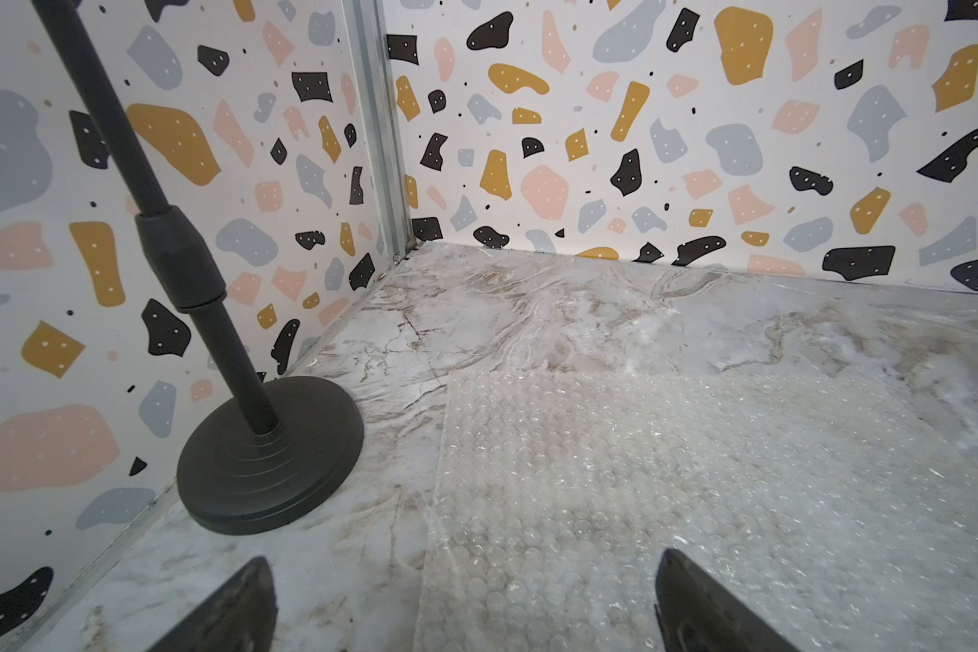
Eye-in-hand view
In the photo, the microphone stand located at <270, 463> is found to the left of the gripper.
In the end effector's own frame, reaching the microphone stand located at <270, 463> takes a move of 11.9 cm to the left, 7.5 cm down and 12.2 cm forward.
